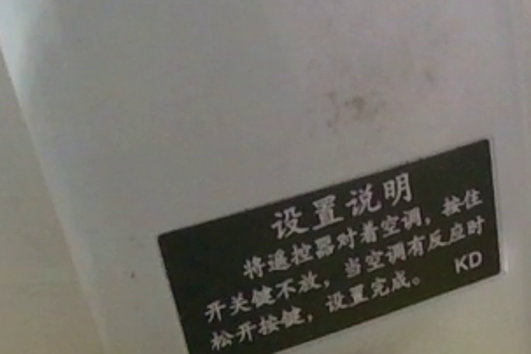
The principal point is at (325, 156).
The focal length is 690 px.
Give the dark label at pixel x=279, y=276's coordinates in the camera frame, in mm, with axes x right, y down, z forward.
(-5, 12, 72)
